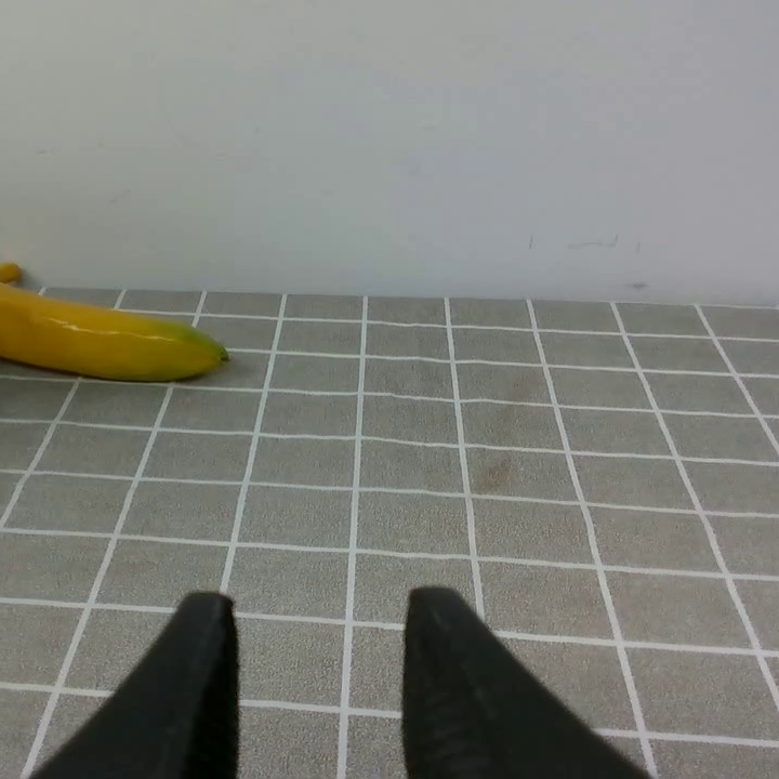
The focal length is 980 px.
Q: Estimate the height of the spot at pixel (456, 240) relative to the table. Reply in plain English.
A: Measured up from the table, the spot at pixel (456, 240) is at 2.8 cm.
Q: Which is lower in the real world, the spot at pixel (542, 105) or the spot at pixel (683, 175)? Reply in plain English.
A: Of the spot at pixel (542, 105) and the spot at pixel (683, 175), the spot at pixel (683, 175) is lower.
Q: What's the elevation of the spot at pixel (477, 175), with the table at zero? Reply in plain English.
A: Relative to the table, the height of the spot at pixel (477, 175) is 6.6 cm.
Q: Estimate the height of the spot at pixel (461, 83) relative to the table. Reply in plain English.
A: Relative to the table, the height of the spot at pixel (461, 83) is 11.4 cm.
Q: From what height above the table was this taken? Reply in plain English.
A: The camera is 23.6 cm above the table.
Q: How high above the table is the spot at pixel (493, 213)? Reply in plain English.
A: Measured up from the table, the spot at pixel (493, 213) is at 4.5 cm.
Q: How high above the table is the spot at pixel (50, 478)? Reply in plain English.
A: The spot at pixel (50, 478) is 0.0 cm above the table.
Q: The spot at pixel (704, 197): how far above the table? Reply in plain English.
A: Measured up from the table, the spot at pixel (704, 197) is at 5.6 cm.
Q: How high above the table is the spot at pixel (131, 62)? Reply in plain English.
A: Relative to the table, the height of the spot at pixel (131, 62) is 12.3 cm.
